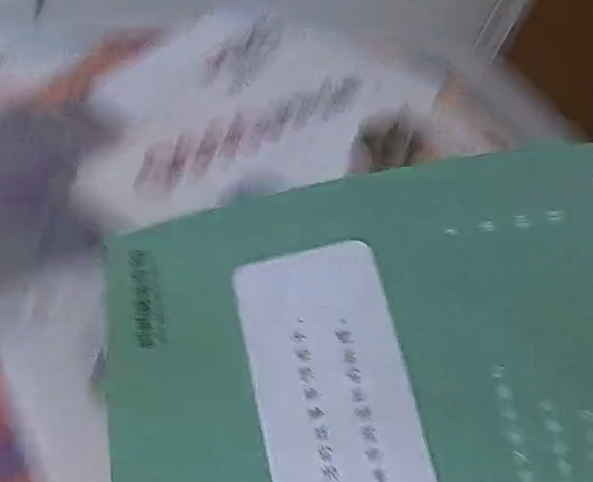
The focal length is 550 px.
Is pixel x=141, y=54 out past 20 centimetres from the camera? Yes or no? Yes
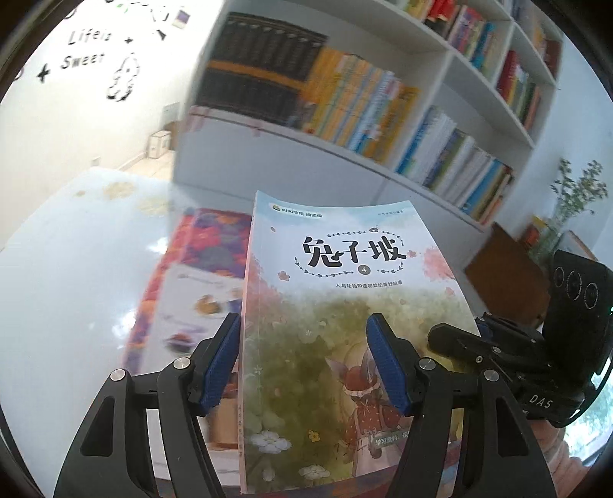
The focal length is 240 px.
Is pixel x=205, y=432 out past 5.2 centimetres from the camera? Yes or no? Yes
